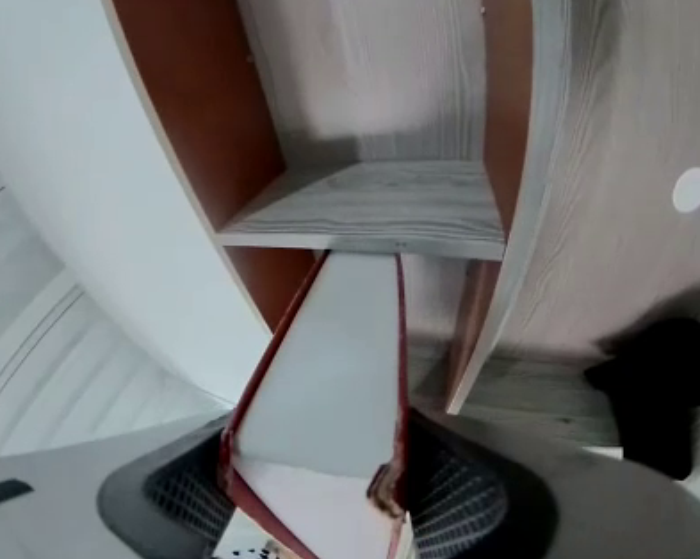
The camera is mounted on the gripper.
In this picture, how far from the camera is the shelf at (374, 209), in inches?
7.3
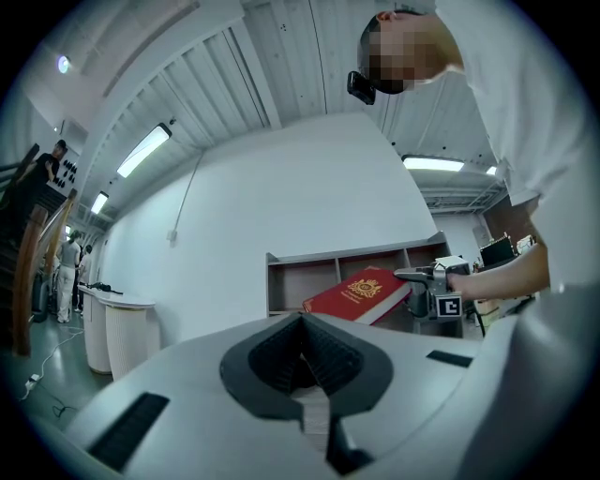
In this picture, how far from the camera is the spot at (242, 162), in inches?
46.9
